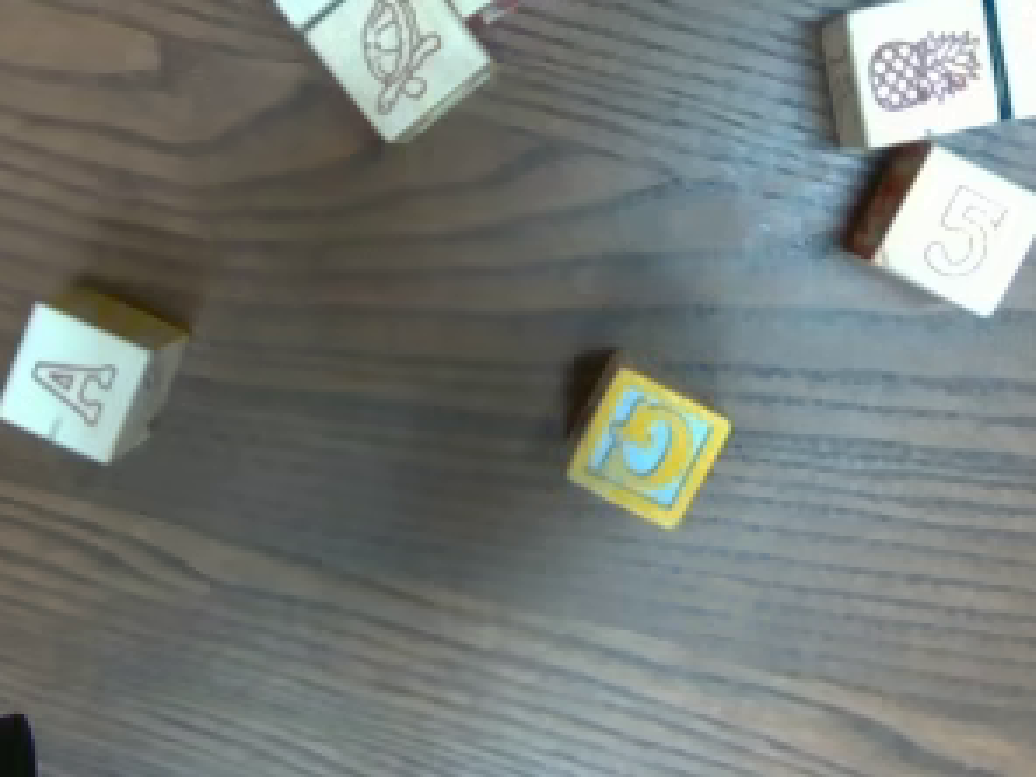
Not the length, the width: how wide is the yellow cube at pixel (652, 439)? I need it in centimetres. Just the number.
3.0
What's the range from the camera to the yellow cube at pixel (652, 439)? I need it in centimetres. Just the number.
26.5
